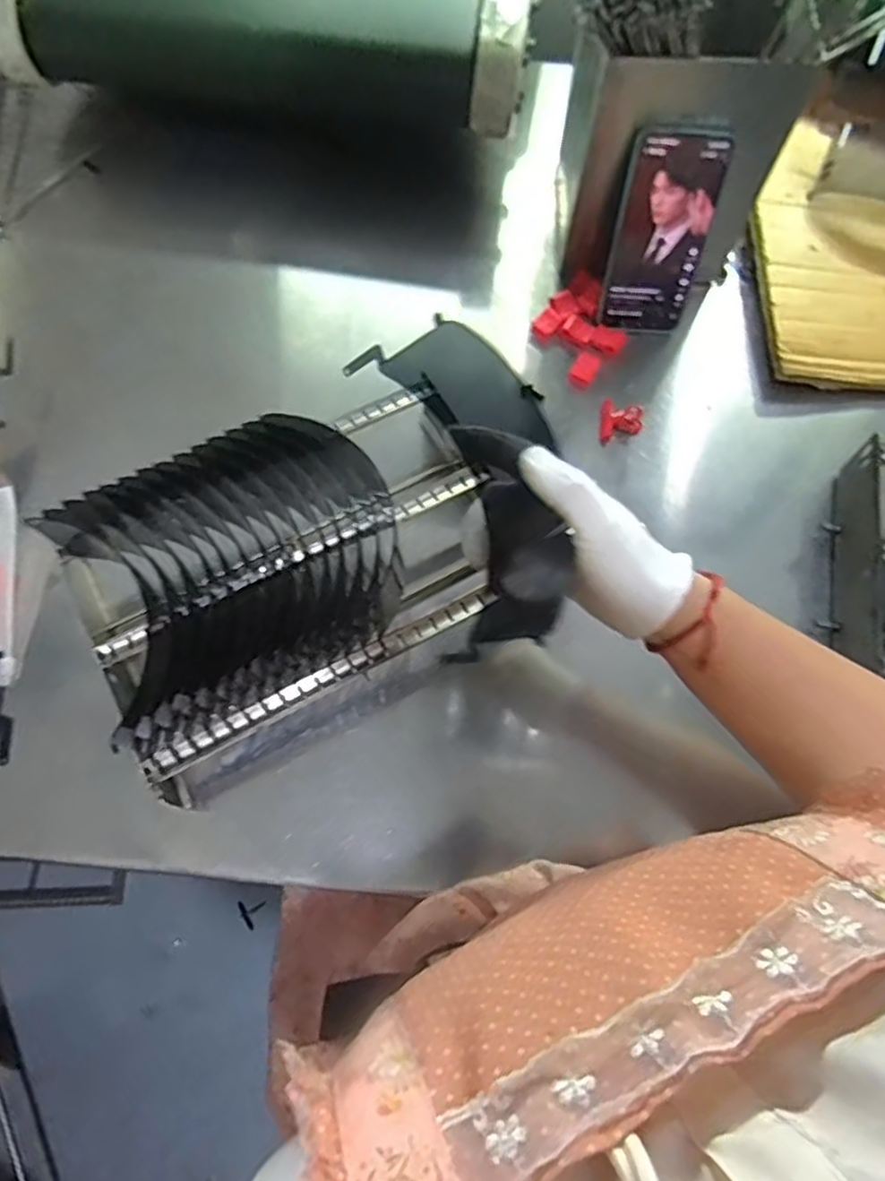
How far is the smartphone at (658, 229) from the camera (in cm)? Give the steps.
Edge pixels: (688, 126), (639, 332)
Physical span across the line of sight ≈ 17.7 cm
Span in pixels = √((688 - 639)² + (332 - 126)²) = 212 px
Focal length ≈ 700 px
Distance = focal length · physical span / span in pixels = 700 · 17.7 / 212 = 58.4 cm
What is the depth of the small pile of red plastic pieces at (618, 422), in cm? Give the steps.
Edge pixels: (606, 400), (606, 444)
Physical span across the line of sight ≈ 3.9 cm
Span in pixels = 444 - 400 = 44 px
Distance = focal length · physical span / span in pixels = 700 · 3.9 / 44 = 62.0 cm
